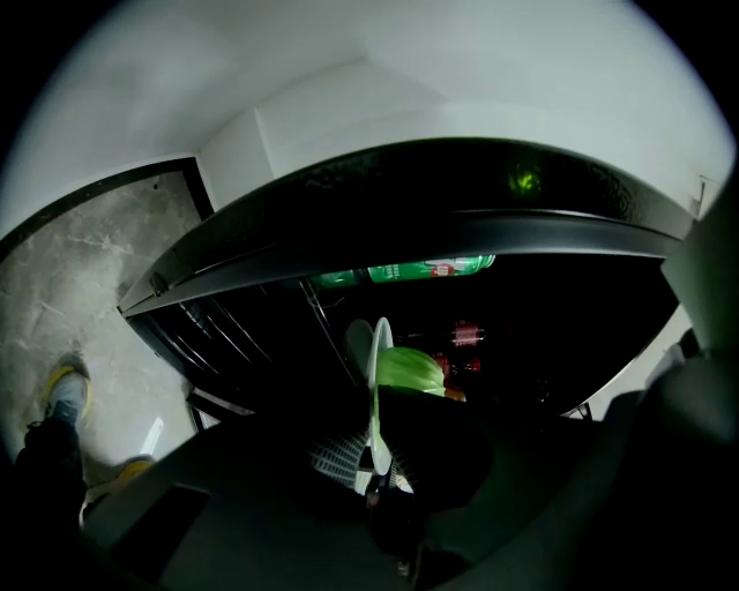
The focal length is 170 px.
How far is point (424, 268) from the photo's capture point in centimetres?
12.9

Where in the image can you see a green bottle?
[427, 271]

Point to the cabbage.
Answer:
[410,371]

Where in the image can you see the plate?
[380,441]
